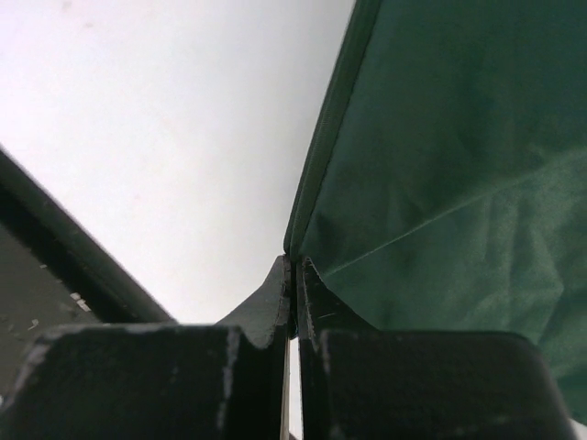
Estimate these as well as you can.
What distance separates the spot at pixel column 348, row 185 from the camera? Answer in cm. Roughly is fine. Roughly 17 cm
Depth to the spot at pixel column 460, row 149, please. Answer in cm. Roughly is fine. Roughly 17 cm
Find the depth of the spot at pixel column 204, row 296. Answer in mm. Roughly 223 mm
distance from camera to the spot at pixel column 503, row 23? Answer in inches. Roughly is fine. Roughly 6 in
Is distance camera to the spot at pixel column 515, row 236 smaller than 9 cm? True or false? False
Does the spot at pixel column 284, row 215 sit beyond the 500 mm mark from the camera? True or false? False
